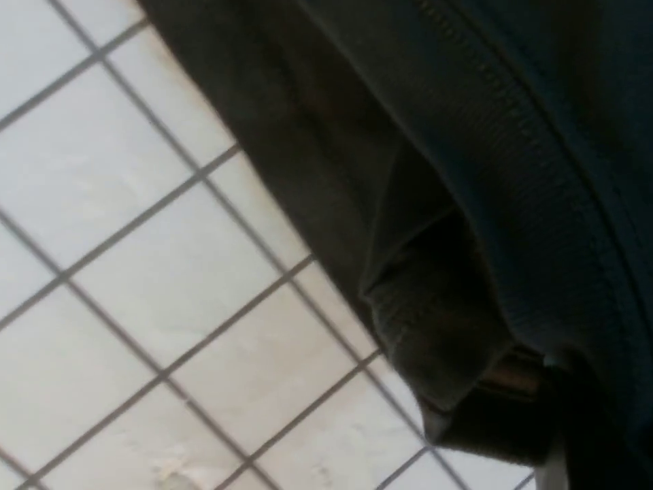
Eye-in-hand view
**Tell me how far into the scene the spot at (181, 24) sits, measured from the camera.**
16.6 cm

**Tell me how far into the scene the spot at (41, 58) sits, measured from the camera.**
16.2 cm

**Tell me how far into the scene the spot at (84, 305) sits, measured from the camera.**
17.5 cm

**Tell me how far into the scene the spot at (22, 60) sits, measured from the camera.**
16.2 cm

